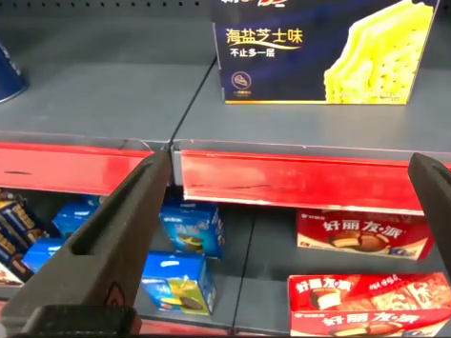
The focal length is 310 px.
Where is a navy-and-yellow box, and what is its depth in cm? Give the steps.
Position in the image: (312, 51)
Edge pixels: (217, 51), (421, 51)
Size in the image = 421 - 217 = 204 px
Real size ≈ 16.3 cm
Depth = focal length * real size / size in the image = 310 * 16.3 / 204 = 24.8 cm
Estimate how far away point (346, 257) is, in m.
0.60
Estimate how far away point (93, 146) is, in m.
0.26
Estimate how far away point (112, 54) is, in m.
0.38
